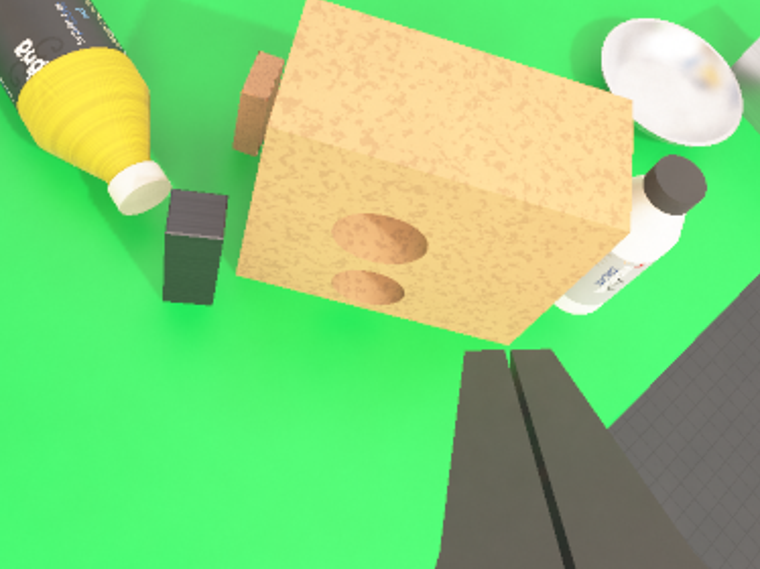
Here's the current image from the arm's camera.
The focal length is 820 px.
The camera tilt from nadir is 28°.
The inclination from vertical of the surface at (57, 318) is 90°.
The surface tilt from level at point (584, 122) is 0°.
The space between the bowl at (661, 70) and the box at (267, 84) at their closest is 240 mm.
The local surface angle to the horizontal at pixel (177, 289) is 90°.
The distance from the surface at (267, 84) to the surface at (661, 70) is 336 mm.
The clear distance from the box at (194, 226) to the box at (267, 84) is 79 mm.
